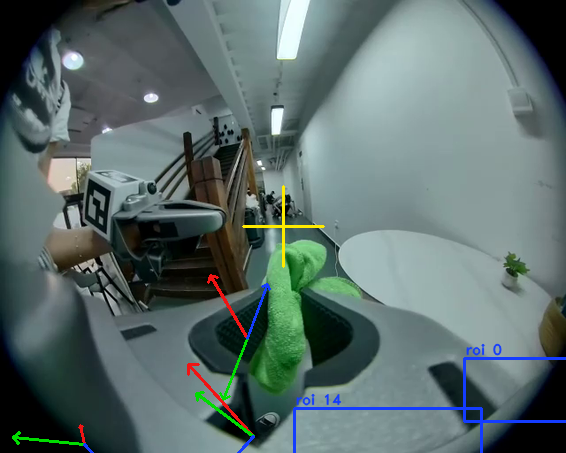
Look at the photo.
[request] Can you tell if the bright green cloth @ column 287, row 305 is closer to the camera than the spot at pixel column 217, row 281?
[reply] Yes
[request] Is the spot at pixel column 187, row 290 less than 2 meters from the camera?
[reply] Yes
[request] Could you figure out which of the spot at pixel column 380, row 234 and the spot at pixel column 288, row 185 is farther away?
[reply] The spot at pixel column 288, row 185
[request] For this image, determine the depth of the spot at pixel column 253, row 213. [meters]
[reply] 2.313 meters
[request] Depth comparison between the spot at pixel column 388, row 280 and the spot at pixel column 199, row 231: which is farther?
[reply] The spot at pixel column 388, row 280
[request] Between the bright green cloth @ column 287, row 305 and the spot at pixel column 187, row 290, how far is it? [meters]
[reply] 1.684 meters
